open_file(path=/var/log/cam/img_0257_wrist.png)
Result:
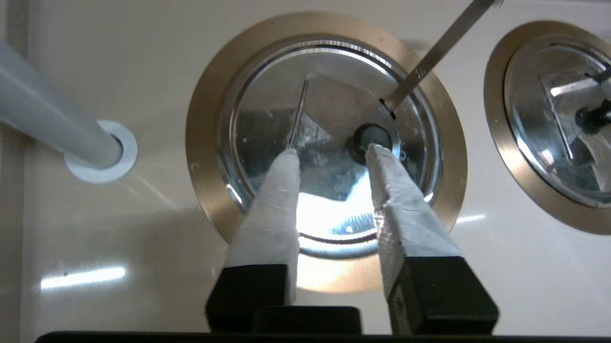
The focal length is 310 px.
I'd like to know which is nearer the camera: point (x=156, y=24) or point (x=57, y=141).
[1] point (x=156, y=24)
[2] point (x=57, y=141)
[2] point (x=57, y=141)
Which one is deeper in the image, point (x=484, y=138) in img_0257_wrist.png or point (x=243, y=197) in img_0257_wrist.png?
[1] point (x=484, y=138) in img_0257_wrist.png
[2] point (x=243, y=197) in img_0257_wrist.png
[1] point (x=484, y=138) in img_0257_wrist.png
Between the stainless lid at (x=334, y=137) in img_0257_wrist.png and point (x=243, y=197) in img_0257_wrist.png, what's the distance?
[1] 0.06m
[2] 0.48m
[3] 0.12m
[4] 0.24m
[3] 0.12m
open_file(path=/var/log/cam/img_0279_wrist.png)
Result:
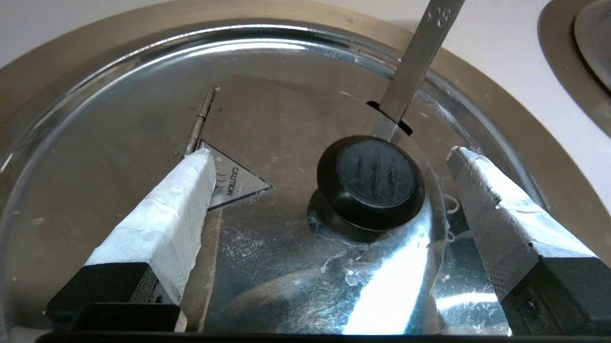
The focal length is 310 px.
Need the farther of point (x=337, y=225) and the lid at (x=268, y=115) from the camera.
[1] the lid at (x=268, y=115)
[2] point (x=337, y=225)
[1] the lid at (x=268, y=115)
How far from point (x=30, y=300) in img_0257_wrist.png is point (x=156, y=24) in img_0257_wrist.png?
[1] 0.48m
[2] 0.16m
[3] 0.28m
[3] 0.28m
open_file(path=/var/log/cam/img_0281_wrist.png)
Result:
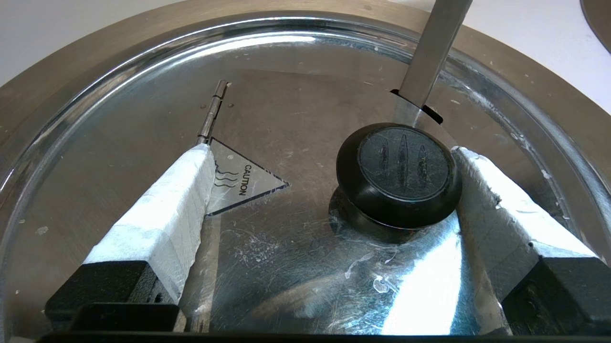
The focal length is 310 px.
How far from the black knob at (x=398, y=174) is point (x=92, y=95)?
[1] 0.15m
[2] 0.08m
[1] 0.15m
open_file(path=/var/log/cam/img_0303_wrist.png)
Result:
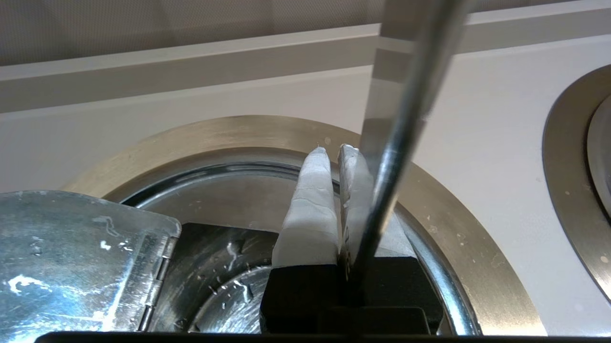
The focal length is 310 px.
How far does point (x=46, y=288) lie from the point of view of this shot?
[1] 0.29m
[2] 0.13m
[2] 0.13m
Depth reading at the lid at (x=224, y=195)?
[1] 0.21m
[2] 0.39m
[1] 0.21m
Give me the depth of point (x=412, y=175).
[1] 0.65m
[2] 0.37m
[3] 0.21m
[3] 0.21m
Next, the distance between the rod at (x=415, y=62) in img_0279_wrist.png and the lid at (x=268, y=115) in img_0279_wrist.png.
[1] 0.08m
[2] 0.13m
[1] 0.08m
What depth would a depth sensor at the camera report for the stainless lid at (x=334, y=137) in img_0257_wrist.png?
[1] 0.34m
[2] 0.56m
[1] 0.34m
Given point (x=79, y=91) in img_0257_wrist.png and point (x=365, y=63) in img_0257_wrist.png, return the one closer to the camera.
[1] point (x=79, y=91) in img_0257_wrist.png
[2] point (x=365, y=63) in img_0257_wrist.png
[1] point (x=79, y=91) in img_0257_wrist.png
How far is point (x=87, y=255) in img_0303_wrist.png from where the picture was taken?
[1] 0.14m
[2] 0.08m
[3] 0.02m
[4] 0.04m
[1] 0.14m
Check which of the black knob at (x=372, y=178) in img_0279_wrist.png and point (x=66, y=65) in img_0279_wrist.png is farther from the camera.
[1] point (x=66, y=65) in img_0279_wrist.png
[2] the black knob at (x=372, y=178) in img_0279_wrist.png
[1] point (x=66, y=65) in img_0279_wrist.png
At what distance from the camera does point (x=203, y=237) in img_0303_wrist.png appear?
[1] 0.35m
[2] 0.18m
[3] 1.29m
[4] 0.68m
[2] 0.18m
